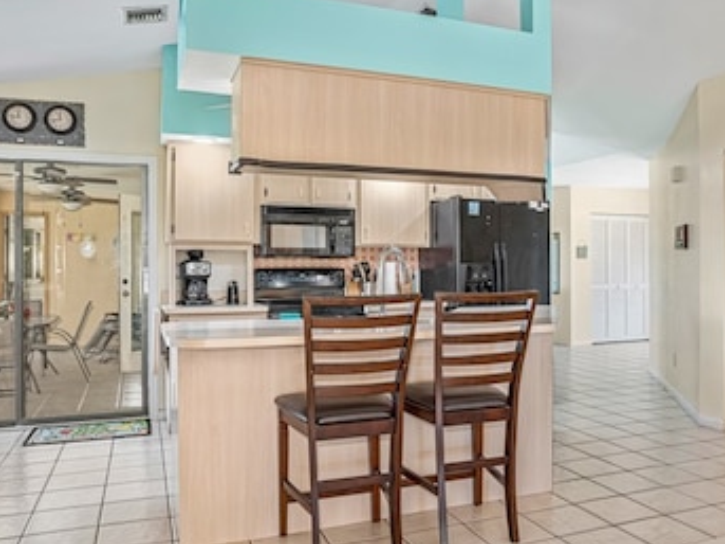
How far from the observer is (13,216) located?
5.61 m

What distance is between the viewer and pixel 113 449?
472 centimetres

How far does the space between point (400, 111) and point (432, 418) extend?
1.69m

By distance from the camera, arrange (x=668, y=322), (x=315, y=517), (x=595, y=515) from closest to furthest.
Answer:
1. (x=315, y=517)
2. (x=595, y=515)
3. (x=668, y=322)

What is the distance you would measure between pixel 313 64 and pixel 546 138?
144 centimetres

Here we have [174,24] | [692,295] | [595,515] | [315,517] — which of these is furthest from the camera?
[692,295]

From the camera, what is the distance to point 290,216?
575cm

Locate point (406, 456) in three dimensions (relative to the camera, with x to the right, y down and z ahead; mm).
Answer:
(226, 894, 3363)

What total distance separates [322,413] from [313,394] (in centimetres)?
13

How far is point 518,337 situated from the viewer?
292 cm

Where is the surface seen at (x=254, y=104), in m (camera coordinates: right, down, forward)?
(-0.52, -0.82, 3.42)

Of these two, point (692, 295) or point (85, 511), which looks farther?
point (692, 295)

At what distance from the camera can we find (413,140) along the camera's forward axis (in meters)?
3.70

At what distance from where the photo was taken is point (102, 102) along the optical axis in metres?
5.58

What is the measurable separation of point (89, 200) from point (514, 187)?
11.7 ft

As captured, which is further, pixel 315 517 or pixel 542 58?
pixel 542 58

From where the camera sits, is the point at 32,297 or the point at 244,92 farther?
the point at 32,297

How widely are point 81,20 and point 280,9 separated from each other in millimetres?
1520

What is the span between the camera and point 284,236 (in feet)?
18.9

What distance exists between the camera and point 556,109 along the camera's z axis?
6.34m

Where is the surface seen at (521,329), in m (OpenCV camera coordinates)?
(0.70, 0.25, 2.95)

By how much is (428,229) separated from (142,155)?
2.39 metres

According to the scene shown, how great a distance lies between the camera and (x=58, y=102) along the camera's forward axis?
5505 mm
